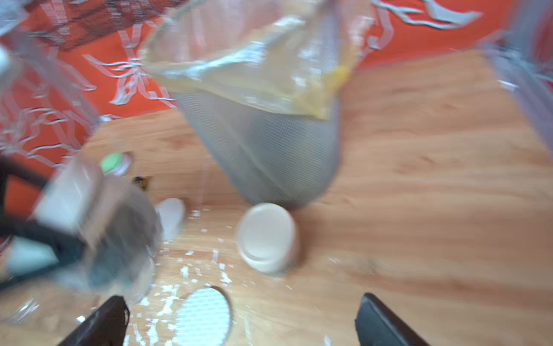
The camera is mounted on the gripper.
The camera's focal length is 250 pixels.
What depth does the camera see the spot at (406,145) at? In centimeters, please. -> Estimated at 46.1 centimeters.
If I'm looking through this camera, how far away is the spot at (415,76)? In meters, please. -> About 0.556 meters from the camera.
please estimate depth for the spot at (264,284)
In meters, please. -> Estimated at 0.375 meters.
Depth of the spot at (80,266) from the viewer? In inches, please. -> Approximately 6.2 inches.
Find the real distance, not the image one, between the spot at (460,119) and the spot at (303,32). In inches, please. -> The distance is about 15.0 inches.
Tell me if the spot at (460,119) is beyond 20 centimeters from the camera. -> yep
